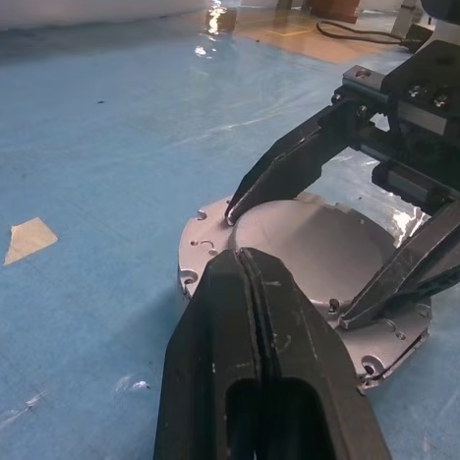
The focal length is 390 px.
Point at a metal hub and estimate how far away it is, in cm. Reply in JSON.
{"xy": [332, 248], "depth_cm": 13.7}
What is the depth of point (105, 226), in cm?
20.9
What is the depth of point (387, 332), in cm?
11.7
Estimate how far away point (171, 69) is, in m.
0.463
